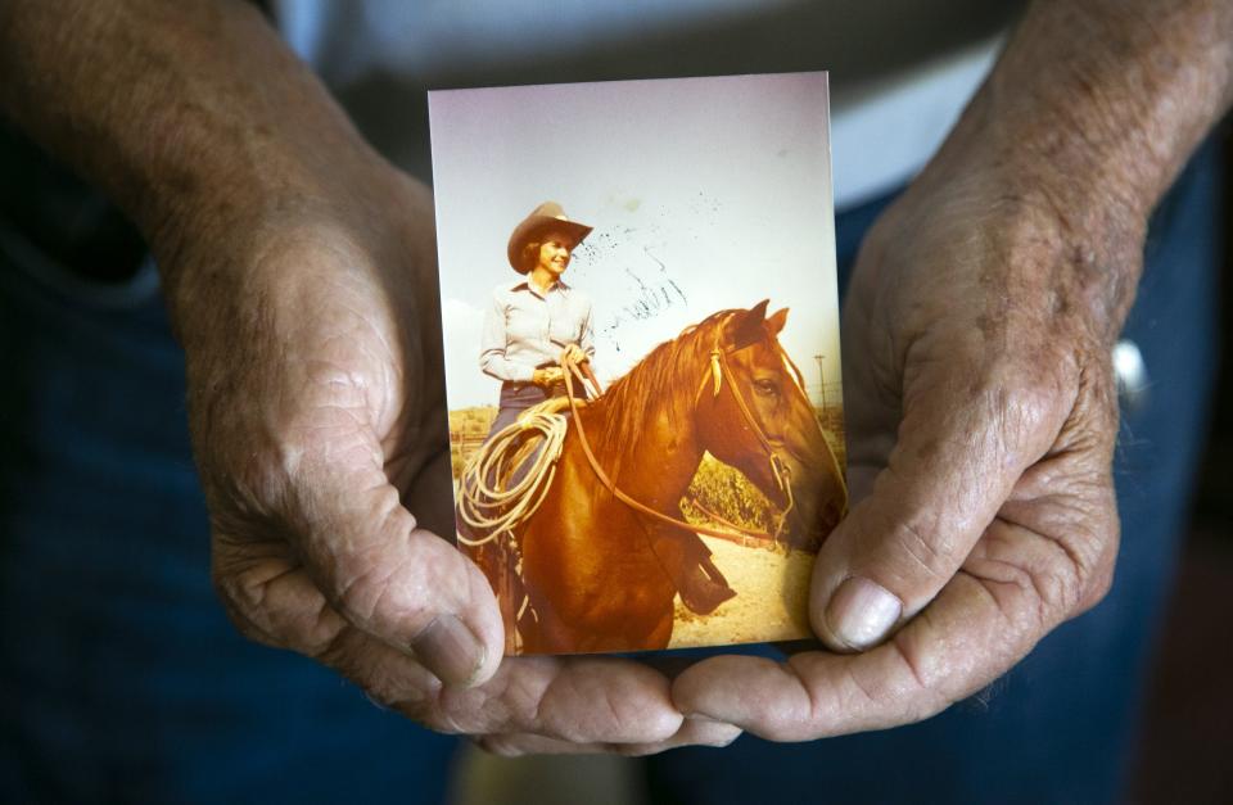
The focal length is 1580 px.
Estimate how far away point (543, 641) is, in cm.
35.2
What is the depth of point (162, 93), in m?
0.395
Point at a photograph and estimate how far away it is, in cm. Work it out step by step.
Location: (640, 356)
Opposite edges: (629, 84), (655, 649)
Span in the image = sqrt((655 - 629)^2 + (649 - 84)^2) = 566 px
Physical span: about 12.6 cm
Depth = focal length * physical span / span in the image = 1580 * 12.6 / 566 = 35.2 cm
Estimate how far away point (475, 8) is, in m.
0.393
